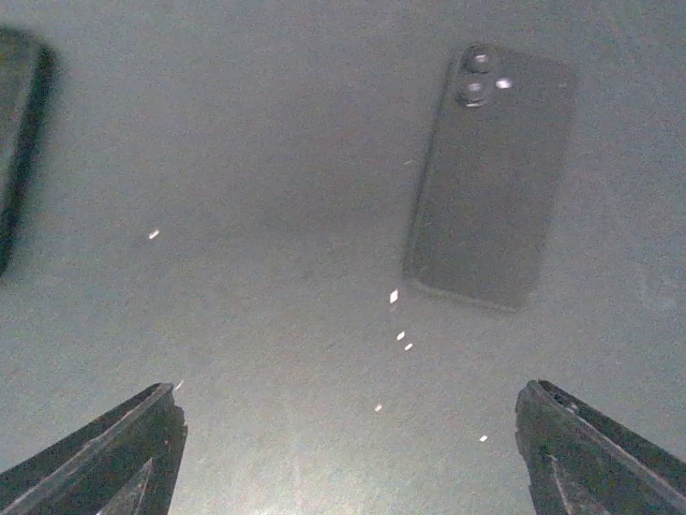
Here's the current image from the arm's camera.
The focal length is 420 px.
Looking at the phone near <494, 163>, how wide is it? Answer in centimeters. 7.5
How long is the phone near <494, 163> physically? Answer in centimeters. 15.0
